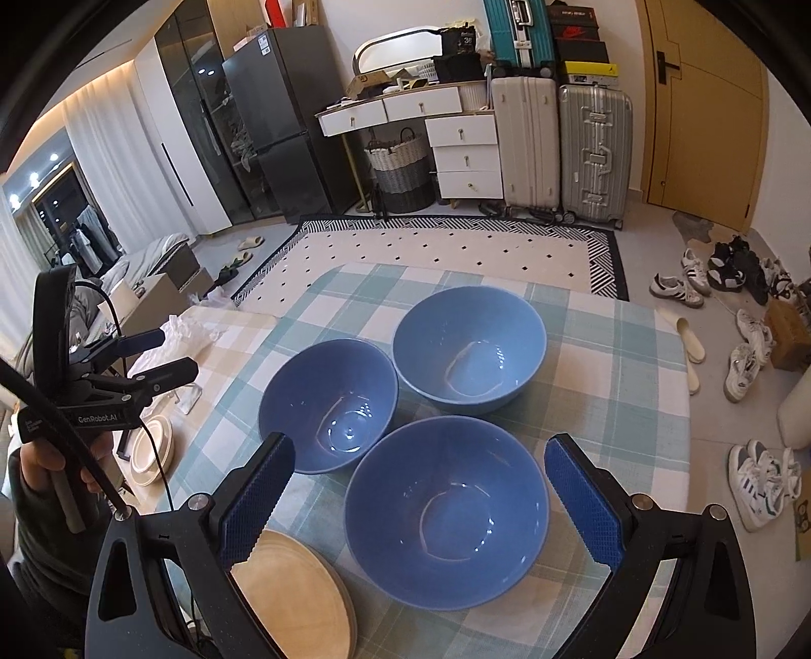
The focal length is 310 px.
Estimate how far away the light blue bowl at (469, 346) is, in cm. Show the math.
True span ≈ 17.4 cm
Edge pixels: (431, 400), (506, 291)
Span in the image = √((506 - 431)² + (400 - 291)²) = 132 px
Distance = focal length × true span / span in the image = 310 × 17.4 / 132 = 40.9 cm
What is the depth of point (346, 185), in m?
2.031
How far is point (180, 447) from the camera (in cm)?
57.6
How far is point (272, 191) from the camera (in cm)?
208.5
